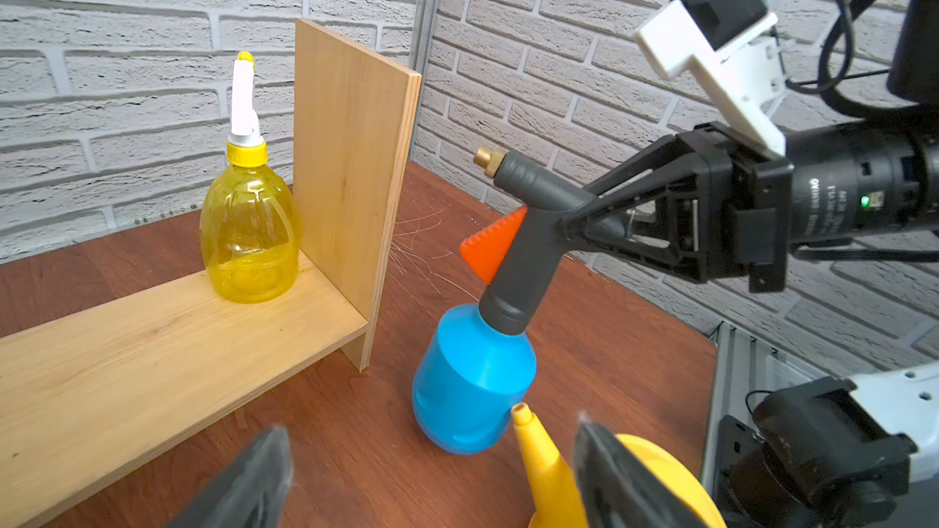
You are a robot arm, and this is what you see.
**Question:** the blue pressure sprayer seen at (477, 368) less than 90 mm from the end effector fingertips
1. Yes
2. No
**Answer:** 2. No

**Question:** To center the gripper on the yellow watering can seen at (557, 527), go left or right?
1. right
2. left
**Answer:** 1. right

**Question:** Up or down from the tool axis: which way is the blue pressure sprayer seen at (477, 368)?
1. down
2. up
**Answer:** 1. down

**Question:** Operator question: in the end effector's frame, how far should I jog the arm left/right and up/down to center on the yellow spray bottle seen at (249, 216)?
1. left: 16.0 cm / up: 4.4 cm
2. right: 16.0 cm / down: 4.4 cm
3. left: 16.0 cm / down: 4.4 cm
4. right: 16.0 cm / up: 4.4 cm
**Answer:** 3. left: 16.0 cm / down: 4.4 cm

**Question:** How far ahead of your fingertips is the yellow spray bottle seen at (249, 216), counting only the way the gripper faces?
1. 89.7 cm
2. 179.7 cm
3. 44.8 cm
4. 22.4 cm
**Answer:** 4. 22.4 cm

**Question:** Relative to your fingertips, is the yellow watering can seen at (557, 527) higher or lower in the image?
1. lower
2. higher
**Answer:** 1. lower

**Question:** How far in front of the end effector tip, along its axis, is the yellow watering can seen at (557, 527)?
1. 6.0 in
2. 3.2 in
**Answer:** 2. 3.2 in

